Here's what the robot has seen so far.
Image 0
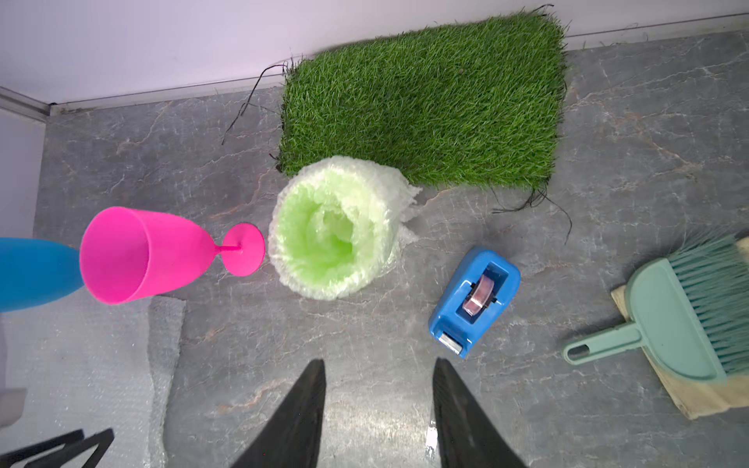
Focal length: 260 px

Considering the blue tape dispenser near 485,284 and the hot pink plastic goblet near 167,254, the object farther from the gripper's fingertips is the hot pink plastic goblet.
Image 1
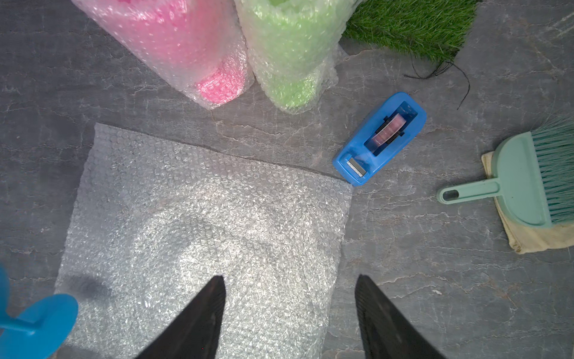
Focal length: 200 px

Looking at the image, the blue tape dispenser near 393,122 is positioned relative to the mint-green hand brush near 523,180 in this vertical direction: up.
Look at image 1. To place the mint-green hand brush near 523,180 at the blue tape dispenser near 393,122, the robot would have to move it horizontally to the left in the image.
